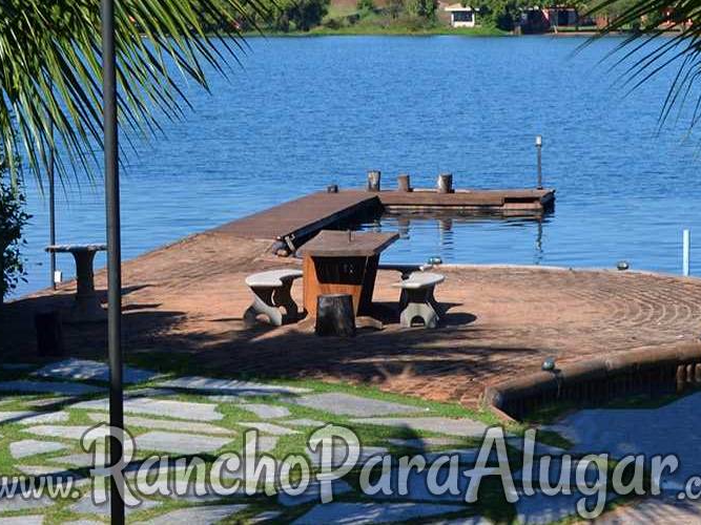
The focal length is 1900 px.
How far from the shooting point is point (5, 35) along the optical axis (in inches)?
324

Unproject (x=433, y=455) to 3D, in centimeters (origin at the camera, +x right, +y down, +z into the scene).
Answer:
(46, 107, 1052)

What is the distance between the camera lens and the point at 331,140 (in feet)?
184

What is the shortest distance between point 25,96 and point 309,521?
7.92 ft

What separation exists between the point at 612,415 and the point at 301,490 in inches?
151

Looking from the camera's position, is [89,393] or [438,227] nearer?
[89,393]

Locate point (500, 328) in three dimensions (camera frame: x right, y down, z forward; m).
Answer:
(1.21, 0.53, 15.33)

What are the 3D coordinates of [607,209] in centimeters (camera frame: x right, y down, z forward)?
(487, -100, 3584)

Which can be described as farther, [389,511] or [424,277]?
[424,277]

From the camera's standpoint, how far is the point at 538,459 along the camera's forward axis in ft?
34.6

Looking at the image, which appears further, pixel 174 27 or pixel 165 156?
pixel 165 156

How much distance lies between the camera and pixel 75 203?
38060 mm

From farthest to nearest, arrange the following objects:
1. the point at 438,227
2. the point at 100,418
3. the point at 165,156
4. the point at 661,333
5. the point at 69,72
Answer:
the point at 165,156
the point at 438,227
the point at 661,333
the point at 100,418
the point at 69,72

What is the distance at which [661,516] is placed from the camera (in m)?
9.24

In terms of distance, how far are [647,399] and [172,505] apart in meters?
5.30

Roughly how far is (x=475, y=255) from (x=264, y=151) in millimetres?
24482

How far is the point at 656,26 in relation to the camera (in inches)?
307

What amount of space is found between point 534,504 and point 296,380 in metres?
3.84

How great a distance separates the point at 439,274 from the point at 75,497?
8200 millimetres

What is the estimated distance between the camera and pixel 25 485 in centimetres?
972

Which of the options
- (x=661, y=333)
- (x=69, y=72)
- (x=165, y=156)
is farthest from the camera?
(x=165, y=156)

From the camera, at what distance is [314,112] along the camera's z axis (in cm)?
6898

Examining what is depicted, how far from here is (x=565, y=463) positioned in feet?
34.2
